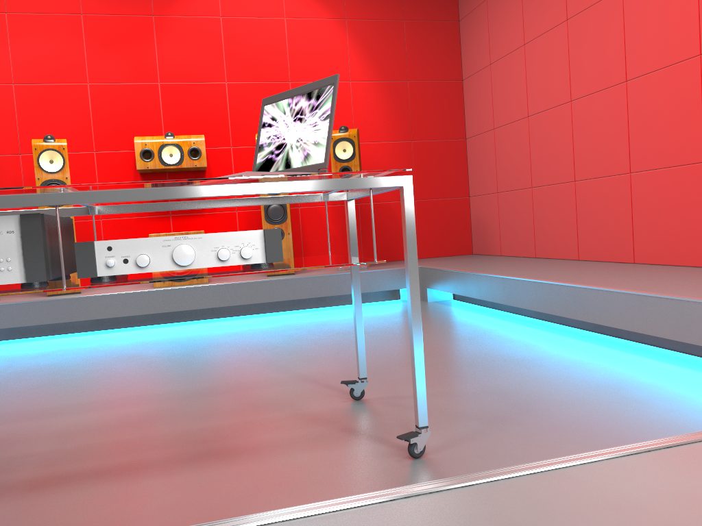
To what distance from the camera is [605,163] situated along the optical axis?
354 cm

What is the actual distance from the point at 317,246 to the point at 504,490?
14.1ft

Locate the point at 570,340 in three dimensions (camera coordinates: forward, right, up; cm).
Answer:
(266, 96, -34)

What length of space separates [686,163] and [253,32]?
3.27 metres

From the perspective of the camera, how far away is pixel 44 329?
3.91 m

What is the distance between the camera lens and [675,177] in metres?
3.04

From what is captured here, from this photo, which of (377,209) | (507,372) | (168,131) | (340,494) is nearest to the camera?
(340,494)

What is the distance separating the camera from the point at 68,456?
64.6 inches

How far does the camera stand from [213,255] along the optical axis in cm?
136

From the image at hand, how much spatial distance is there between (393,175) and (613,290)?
1277 millimetres

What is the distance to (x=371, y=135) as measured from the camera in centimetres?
503

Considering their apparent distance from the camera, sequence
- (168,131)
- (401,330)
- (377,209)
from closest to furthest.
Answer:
(401,330)
(168,131)
(377,209)

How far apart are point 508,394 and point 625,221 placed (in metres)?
1.93

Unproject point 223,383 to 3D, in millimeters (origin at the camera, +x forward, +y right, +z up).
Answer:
(2325, -486, -463)

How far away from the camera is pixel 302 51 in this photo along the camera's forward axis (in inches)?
191

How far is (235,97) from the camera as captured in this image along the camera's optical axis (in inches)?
187

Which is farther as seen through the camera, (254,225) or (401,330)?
(254,225)

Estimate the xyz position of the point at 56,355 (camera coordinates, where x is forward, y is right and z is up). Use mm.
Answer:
(3183, -1542, -486)

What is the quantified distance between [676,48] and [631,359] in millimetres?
1664

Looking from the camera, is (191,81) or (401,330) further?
(191,81)

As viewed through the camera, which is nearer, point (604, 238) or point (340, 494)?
point (340, 494)

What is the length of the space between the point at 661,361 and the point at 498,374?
595 mm

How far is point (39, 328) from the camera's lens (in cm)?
391
